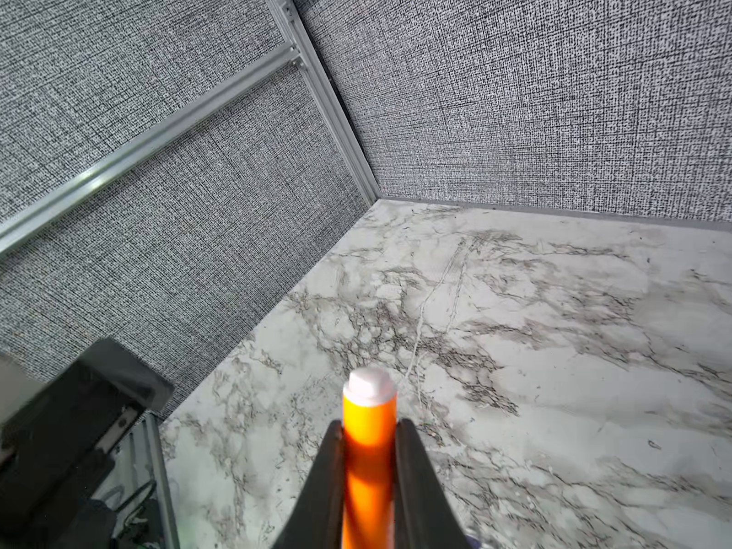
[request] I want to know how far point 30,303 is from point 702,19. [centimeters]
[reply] 99.9 centimeters
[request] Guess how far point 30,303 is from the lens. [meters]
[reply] 0.540 meters
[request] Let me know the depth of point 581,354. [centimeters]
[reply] 34.9 centimeters
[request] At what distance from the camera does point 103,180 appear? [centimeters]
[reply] 53.8 centimeters
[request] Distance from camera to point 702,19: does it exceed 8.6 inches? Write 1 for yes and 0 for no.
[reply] 1
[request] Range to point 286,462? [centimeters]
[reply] 44.1 centimeters
